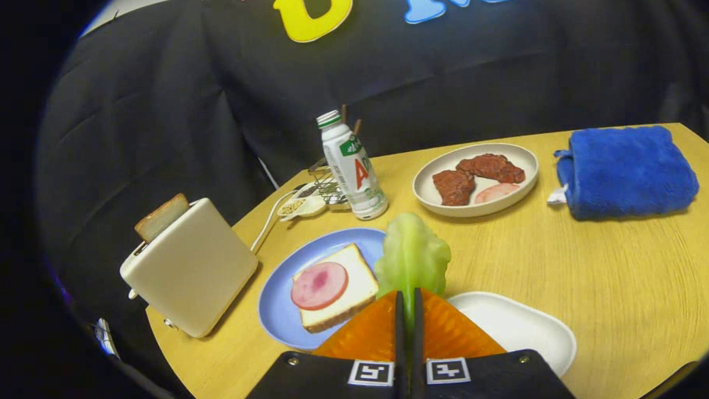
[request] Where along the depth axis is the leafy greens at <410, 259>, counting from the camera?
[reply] Approx. 15.0 cm.
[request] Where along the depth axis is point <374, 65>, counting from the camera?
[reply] Approx. 62.2 cm.
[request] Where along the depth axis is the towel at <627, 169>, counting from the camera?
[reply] Approx. 16.1 cm.
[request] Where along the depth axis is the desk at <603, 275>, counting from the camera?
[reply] Approx. 14.1 cm.
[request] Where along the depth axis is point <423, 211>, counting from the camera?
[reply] Approx. 39.3 cm.
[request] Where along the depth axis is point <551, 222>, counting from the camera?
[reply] Approx. 23.7 cm.
